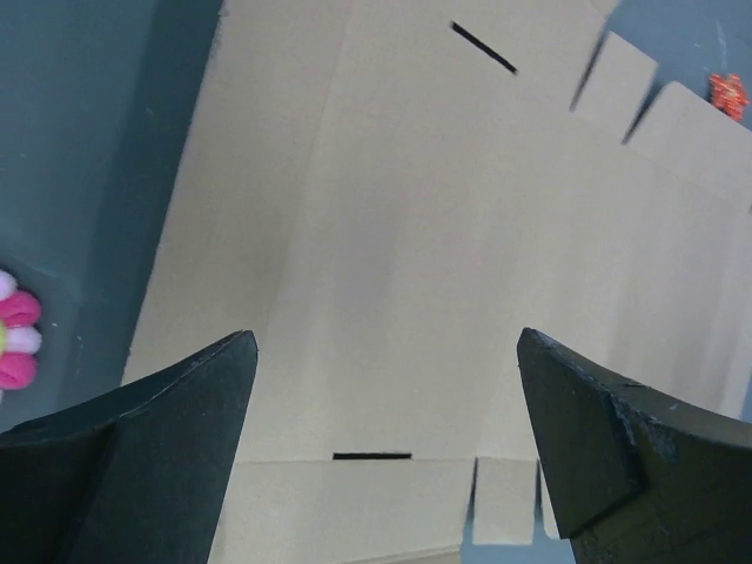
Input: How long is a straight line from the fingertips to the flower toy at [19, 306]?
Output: The gap from the gripper tips to the flower toy at [19, 306] is around 173 millimeters.
